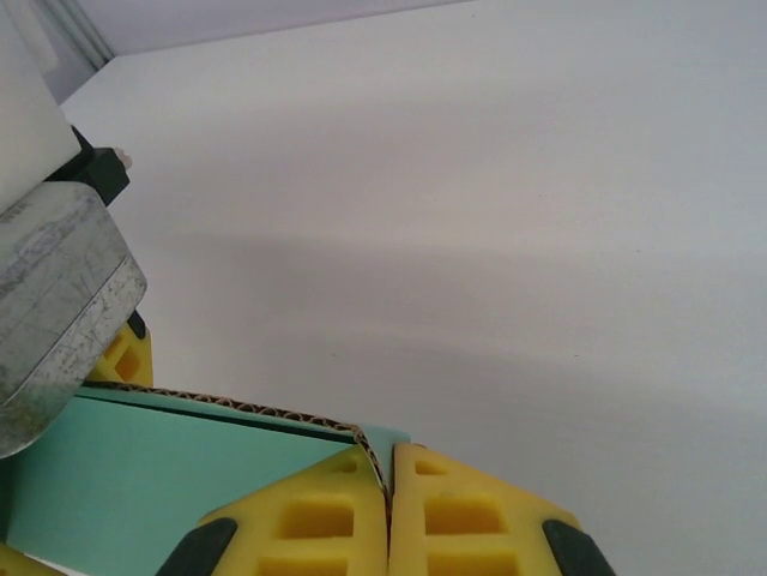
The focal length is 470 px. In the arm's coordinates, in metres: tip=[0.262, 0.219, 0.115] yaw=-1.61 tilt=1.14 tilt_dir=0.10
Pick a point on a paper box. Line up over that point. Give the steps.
Paper box: at (156, 468)
Spot straight below the gripper: (478, 551)
Gap right in the picture ≈ -0.055 m
Gap up in the picture ≈ 0.003 m
Picture right, in the arm's axes = (cos(yaw), sin(yaw)) = (cos(-1.61), sin(-1.61)) = (-0.039, -0.999)
Picture up, in the arm's axes = (-sin(yaw), cos(yaw)) = (0.999, -0.039)
Move = gap right * picture right + gap up * picture up = -0.055 * (-0.039, -0.999) + 0.003 * (0.999, -0.039) = (0.005, 0.055) m
Goal = tip + move = (0.262, 0.219) + (0.005, 0.055) = (0.267, 0.274) m
Length of the move = sqrt(0.005^2 + 0.055^2) = 0.055 m
Lined up already (within 0.02 m)? 0.055 >= 0.02, so no
